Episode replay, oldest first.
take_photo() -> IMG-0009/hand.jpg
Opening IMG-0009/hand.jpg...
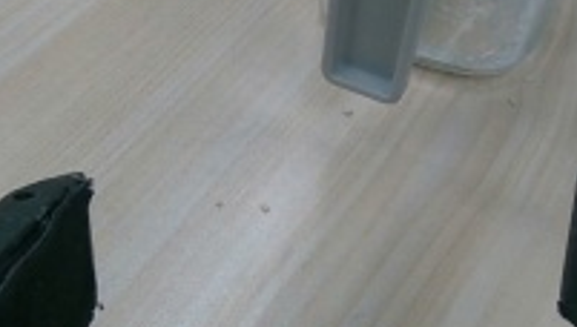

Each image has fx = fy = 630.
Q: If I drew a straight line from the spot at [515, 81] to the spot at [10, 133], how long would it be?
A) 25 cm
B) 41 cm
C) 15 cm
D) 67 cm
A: C
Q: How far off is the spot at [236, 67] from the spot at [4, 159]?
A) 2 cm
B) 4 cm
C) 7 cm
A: C
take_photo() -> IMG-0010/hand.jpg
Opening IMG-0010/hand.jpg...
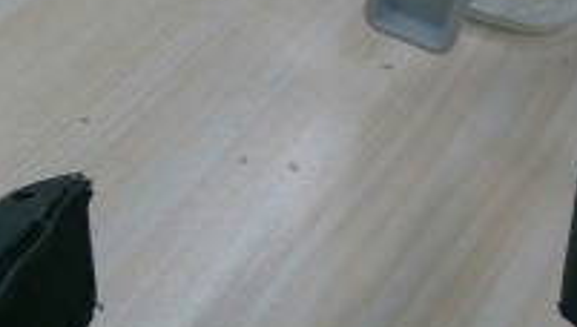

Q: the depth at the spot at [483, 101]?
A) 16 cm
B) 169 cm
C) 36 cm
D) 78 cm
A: A
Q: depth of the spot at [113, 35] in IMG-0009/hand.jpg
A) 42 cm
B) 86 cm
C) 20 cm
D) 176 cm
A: C
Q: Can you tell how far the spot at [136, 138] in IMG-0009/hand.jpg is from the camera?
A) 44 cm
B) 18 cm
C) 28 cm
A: B
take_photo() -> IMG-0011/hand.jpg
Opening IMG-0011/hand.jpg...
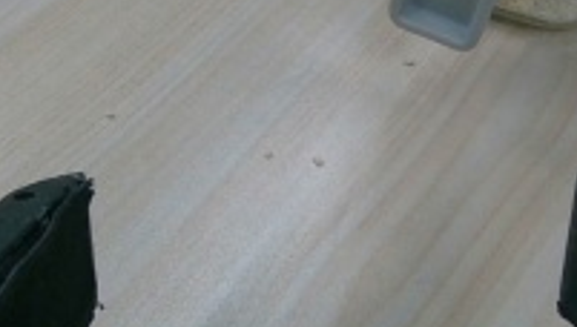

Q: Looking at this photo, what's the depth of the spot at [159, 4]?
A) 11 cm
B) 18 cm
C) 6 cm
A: B
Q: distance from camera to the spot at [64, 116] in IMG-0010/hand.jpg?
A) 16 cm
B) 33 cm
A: A
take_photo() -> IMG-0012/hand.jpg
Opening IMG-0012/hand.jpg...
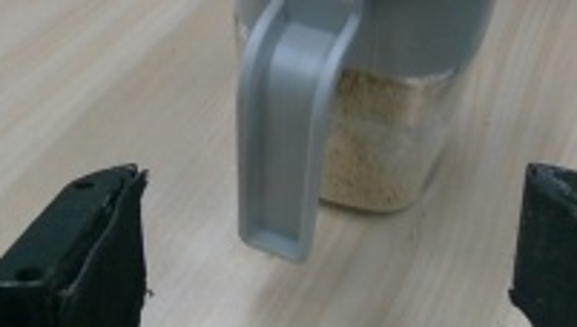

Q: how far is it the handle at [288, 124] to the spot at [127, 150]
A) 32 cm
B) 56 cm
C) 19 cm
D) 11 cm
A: D
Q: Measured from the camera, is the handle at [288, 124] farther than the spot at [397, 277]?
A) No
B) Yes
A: A
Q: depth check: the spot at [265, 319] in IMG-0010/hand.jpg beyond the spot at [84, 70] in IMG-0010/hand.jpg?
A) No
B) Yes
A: A
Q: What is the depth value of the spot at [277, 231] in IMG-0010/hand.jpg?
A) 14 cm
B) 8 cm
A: A
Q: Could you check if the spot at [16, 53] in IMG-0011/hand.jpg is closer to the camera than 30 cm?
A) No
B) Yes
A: B
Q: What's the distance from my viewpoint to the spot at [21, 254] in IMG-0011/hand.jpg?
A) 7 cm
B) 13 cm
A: A
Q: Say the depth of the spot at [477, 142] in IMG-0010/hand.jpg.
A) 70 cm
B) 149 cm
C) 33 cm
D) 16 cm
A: D
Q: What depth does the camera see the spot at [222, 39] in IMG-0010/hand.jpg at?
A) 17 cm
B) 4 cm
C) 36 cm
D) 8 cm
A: A
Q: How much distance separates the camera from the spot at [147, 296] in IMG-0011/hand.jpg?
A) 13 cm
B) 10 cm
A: A
